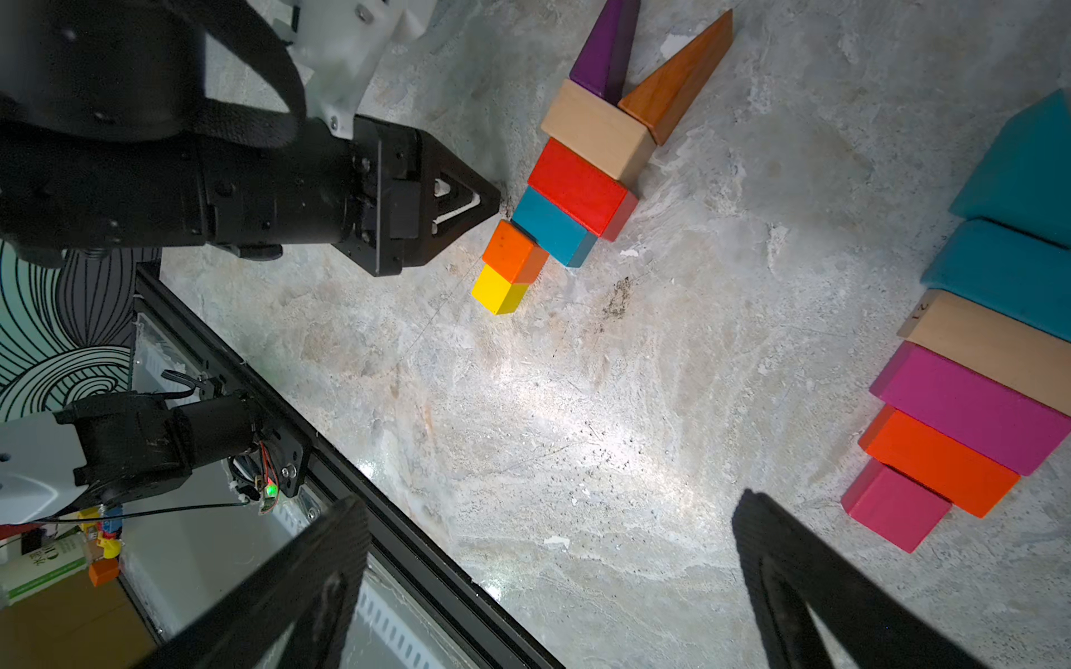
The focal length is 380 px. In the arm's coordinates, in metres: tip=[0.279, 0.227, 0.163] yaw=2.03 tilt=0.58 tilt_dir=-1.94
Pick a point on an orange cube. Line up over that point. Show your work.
Orange cube: at (513, 249)
Going straight down, the gripper lands at: (648, 406)
Offset right in the image: about -0.083 m
Offset up in the image: about 0.092 m
Image right, in the arm's axes = (cos(yaw), sin(yaw)) = (cos(2.03), sin(2.03)) = (-0.443, 0.896)
Image up, in the arm's axes = (-sin(yaw), cos(yaw)) = (-0.896, -0.443)
Move = offset right * image right + offset up * image up = -0.083 * (-0.443, 0.896) + 0.092 * (-0.896, -0.443) = (-0.046, -0.115) m
New position = tip + move = (0.279, 0.227) + (-0.046, -0.115) = (0.233, 0.112) m
Distance to move = sqrt((-0.046)^2 + (-0.115)^2) = 0.124 m
Lined up before the move (within 0.02 m)? 0.124 >= 0.02, so no
